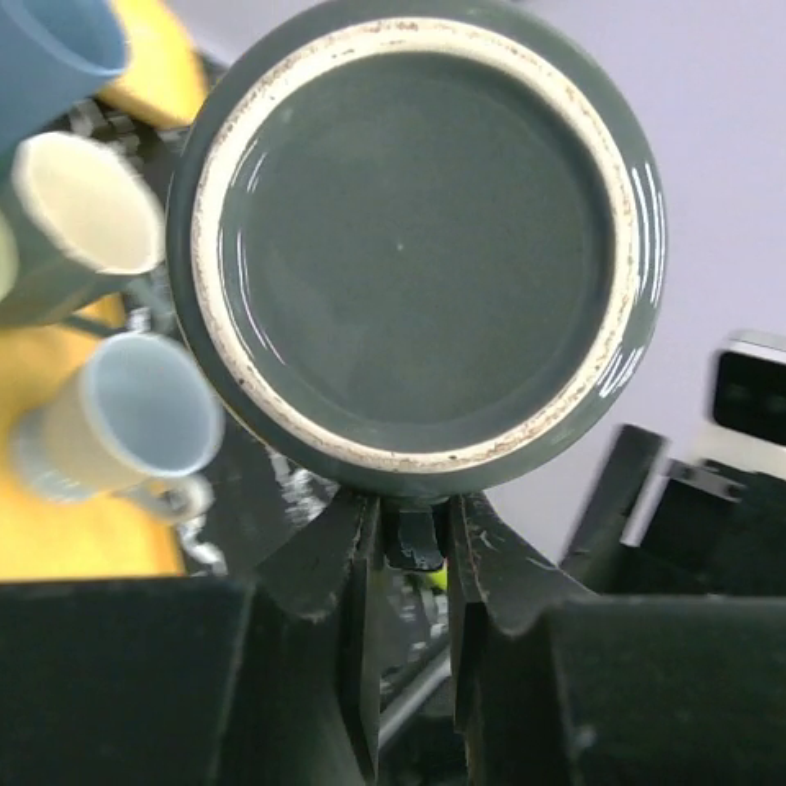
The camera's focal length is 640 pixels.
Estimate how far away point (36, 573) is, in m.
0.355
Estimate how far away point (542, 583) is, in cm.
7.9
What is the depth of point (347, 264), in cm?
10.1
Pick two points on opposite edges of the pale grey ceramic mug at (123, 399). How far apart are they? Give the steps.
True size ~ 9.0 cm
Edge pixels: (107, 493), (135, 334)
Size in pixels = sqrt((135 - 107)**2 + (493 - 334)**2) = 161 px
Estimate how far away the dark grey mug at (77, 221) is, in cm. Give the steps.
True size ~ 9.9 cm
Edge pixels: (68, 316), (86, 140)
Size in pixels = sqrt((86 - 68)**2 + (316 - 140)**2) = 177 px
Distance from the camera = focal length * true size / size in pixels = 640 * 9.9 / 177 = 35.8 cm
